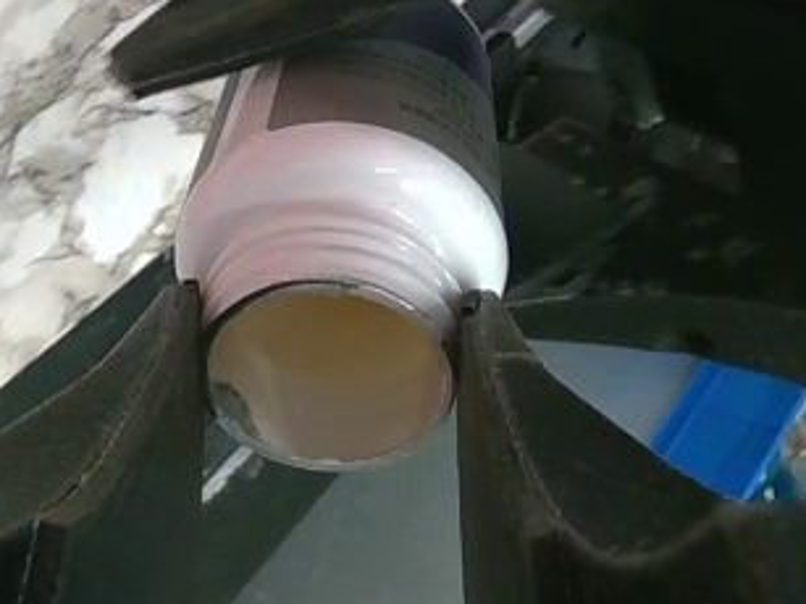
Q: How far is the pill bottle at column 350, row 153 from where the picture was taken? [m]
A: roughly 0.141 meters
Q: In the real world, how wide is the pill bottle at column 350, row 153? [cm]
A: roughly 4.7 centimeters
